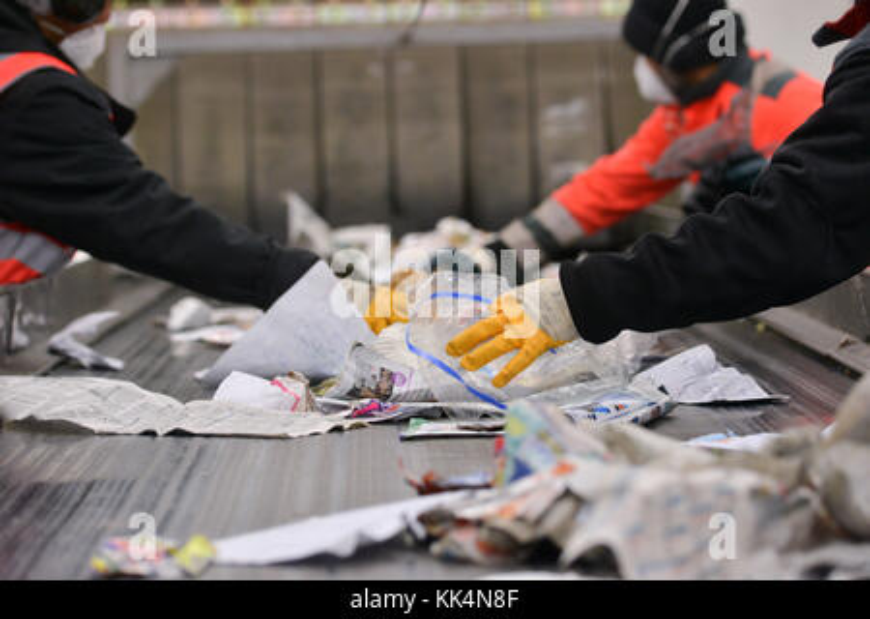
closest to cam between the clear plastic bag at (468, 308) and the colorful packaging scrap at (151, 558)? colorful packaging scrap
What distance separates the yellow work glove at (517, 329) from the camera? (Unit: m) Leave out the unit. 2.34
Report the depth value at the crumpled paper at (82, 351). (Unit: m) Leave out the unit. 2.90
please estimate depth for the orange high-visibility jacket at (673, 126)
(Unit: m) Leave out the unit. 3.82
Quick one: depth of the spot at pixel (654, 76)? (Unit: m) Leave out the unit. 3.72
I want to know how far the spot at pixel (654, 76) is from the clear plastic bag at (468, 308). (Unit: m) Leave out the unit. 1.42
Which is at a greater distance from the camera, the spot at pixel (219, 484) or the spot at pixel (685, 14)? spot at pixel (685, 14)
